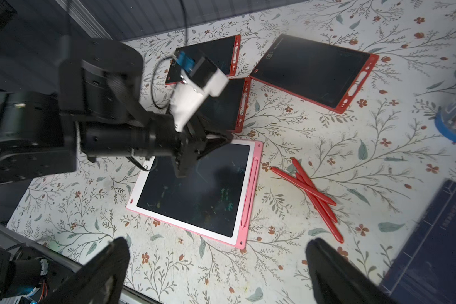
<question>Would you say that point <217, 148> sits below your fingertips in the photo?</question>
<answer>No.</answer>
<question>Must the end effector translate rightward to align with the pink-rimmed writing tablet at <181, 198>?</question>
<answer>No</answer>
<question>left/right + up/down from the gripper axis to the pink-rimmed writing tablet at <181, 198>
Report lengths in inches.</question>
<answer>You'd move 3.3 in left and 7.1 in down.</answer>
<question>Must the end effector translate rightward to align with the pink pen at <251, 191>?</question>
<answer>Yes</answer>
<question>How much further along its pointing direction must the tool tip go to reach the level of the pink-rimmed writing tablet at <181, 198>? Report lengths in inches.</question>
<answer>Around 9.2 in to go.</answer>
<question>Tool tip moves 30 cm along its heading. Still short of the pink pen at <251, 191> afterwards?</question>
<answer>No</answer>
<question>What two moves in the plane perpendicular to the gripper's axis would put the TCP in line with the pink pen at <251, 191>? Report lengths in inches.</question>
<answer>Move 2.2 in right and 5.6 in down.</answer>
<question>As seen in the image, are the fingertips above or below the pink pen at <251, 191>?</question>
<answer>In the image, the fingertips are below the pink pen at <251, 191>.</answer>
